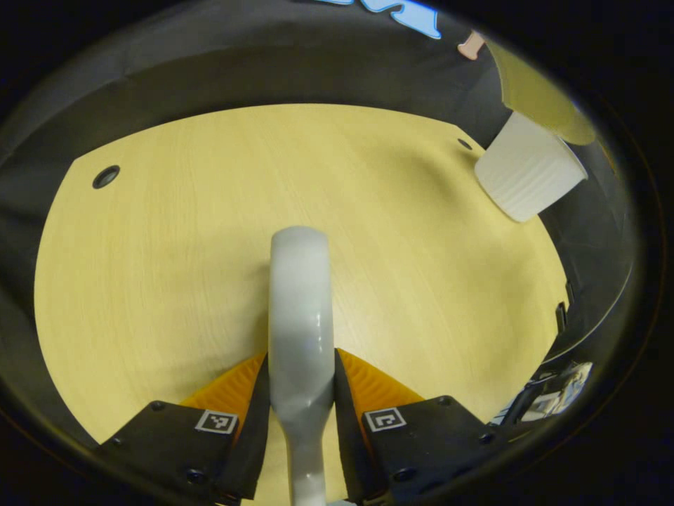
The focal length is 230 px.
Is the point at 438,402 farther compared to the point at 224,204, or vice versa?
the point at 224,204

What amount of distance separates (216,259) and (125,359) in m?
0.15

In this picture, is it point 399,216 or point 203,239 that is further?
point 399,216

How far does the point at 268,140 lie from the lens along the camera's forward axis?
0.29 metres

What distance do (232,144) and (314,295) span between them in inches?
11.29

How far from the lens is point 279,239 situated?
0.481 feet

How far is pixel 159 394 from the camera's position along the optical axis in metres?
0.12

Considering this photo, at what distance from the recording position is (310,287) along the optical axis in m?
0.13

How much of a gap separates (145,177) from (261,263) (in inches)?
8.87

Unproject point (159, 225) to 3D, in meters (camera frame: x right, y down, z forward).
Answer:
(-0.190, -0.035, 0.185)

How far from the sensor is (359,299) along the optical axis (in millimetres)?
215

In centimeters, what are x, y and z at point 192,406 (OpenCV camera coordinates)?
(-6.2, 8.1, 6.3)

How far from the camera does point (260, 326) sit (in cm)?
17.6

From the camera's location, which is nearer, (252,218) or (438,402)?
(438,402)

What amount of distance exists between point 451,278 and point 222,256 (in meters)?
0.27

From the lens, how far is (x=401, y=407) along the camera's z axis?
0.239 feet

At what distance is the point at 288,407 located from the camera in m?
0.10

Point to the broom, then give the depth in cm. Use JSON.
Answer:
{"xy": [300, 309], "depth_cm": 12.5}
